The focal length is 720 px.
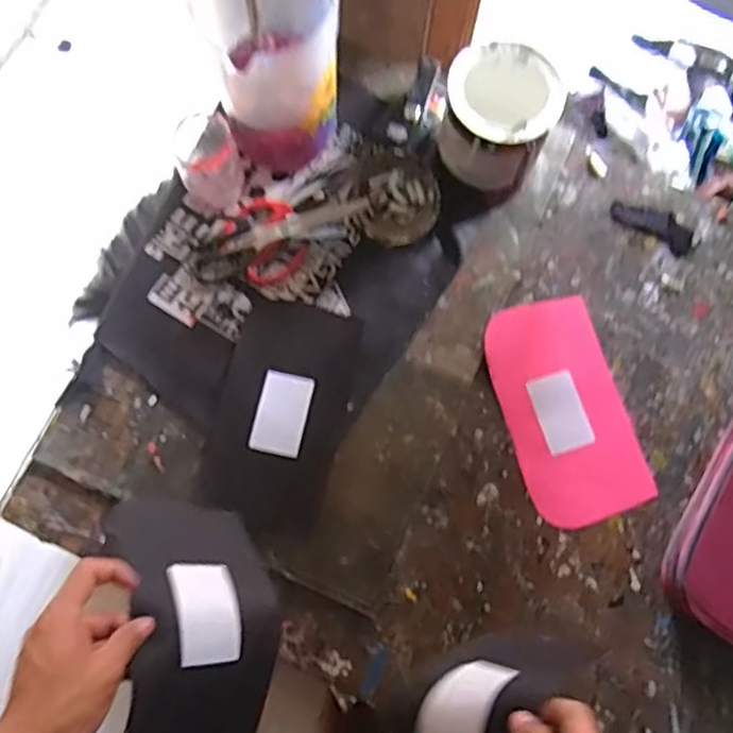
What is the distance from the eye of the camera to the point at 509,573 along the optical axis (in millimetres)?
718

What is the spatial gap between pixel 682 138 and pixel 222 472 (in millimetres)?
713

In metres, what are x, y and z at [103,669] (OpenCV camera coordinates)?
(-0.172, 0.198, 0.472)

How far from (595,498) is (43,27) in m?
1.545

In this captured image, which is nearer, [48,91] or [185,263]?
[185,263]

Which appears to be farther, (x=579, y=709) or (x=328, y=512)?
(x=328, y=512)

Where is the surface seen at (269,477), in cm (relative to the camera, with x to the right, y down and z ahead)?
(-9.9, 11.3, 73.5)

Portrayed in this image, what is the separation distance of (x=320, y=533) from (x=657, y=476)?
351mm

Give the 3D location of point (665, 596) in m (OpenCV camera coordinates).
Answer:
(0.296, 0.228, 0.716)

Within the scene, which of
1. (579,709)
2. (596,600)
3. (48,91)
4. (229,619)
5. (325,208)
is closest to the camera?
(579,709)

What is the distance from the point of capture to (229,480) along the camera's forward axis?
732mm

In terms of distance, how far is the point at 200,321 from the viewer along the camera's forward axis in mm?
768

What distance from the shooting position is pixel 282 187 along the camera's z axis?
810 millimetres

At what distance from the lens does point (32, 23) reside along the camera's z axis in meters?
1.567

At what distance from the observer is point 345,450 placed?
0.742 metres

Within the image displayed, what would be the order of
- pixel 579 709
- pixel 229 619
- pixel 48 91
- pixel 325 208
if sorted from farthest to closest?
pixel 48 91 > pixel 325 208 > pixel 229 619 > pixel 579 709

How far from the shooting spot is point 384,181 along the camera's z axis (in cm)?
78.6

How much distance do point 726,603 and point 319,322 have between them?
471 mm

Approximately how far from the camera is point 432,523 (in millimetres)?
731

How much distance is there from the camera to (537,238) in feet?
2.649

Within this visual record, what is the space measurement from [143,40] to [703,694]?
1.727 metres

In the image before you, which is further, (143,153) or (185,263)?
(143,153)

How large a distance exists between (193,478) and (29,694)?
301mm
